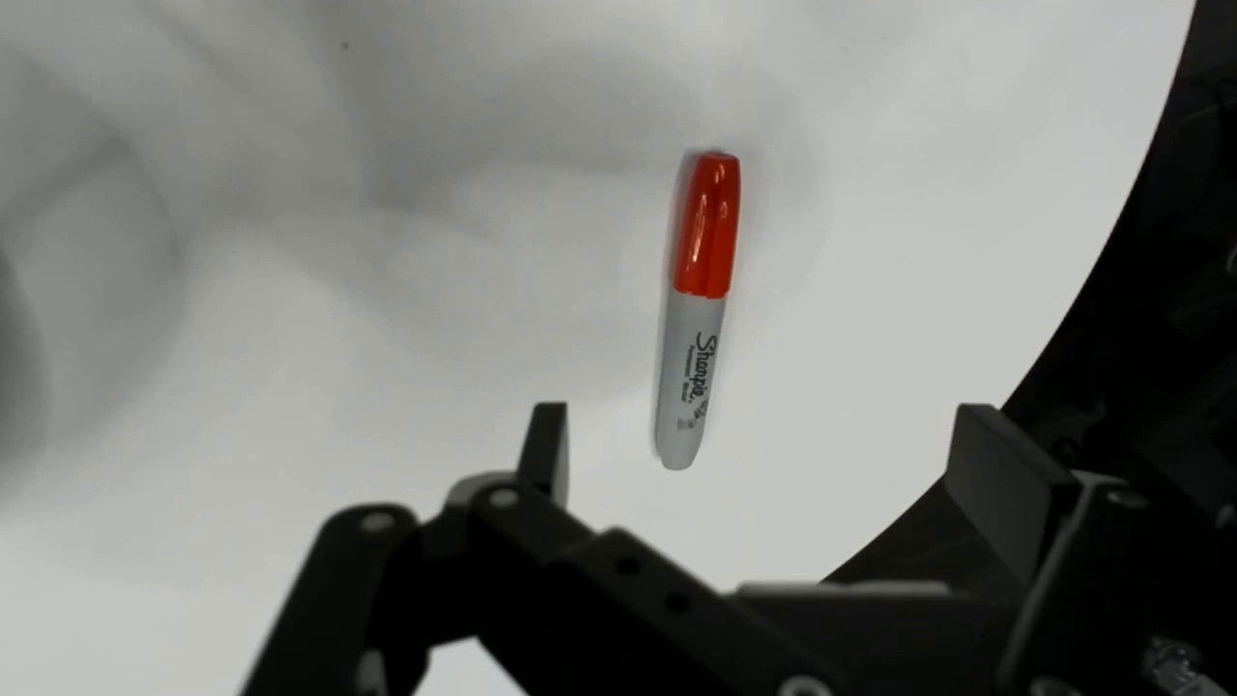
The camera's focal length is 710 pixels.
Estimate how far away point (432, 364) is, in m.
0.268
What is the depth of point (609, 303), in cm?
27.5
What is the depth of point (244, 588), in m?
0.296
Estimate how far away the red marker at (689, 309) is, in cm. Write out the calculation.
True size ≈ 2.1 cm
Opposite edges: (667, 306), (722, 315)
Size in pixels = √((722 − 667)² + (315 − 306)²) = 56 px
Distance = focal length × true size / size in pixels = 710 × 2.1 / 56 = 26.6 cm
